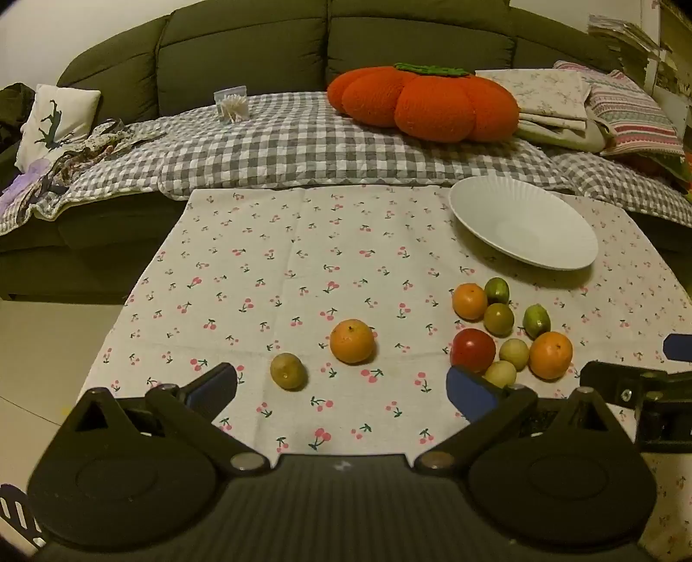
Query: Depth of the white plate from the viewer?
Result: 0.399 m.
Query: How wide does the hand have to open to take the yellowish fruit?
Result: 0.027 m.
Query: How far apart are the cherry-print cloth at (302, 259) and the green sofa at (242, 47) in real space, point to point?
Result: 0.846 m.
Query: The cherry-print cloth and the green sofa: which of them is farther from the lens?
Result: The green sofa.
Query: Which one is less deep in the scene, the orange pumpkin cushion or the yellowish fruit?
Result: The yellowish fruit.
